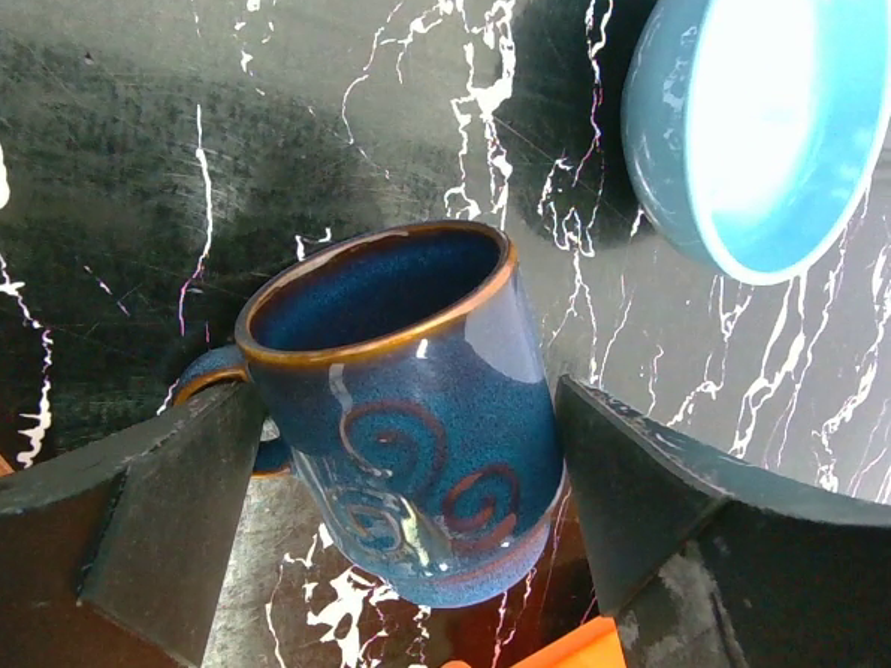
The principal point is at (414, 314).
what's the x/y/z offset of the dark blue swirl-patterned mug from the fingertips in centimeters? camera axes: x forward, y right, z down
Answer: (-4.6, -0.3, -1.2)
